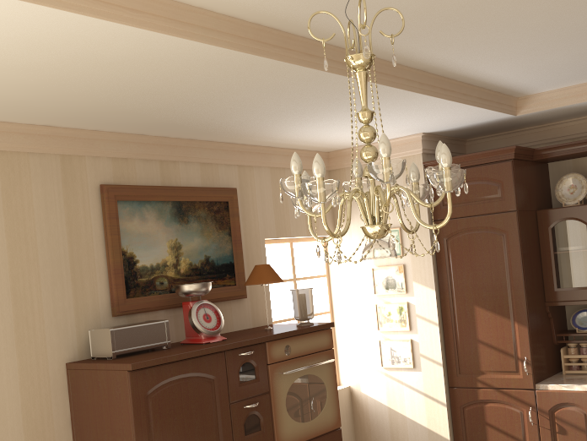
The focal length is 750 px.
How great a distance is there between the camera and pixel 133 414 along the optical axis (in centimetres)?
336

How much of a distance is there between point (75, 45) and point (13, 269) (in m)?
1.42

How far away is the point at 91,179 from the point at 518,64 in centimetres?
224

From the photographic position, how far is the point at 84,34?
7.90 feet

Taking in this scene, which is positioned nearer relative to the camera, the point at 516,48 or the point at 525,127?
the point at 516,48

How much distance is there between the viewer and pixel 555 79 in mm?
4142

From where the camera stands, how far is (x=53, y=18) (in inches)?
88.4

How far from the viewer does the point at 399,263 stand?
16.7ft

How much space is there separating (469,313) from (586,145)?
4.21ft

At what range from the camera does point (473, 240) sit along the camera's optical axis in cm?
478

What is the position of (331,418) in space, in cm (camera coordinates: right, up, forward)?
(23, -118, 441)

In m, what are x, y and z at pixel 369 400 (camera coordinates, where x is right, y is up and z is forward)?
(0.54, -1.28, 5.27)

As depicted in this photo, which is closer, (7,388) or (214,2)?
(214,2)

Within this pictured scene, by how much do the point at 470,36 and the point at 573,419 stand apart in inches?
98.0

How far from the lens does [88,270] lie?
3833 mm

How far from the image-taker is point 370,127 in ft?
6.74

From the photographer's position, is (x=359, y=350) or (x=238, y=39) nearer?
(x=238, y=39)

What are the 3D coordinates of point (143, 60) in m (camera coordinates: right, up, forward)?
(-0.54, 0.57, 2.75)

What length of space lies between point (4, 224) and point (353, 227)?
8.31 feet

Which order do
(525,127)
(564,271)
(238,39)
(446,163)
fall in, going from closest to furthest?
(446,163) → (238,39) → (564,271) → (525,127)

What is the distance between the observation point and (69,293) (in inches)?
147

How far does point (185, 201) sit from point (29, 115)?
1.12 meters

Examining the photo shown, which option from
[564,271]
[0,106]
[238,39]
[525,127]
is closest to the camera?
[238,39]
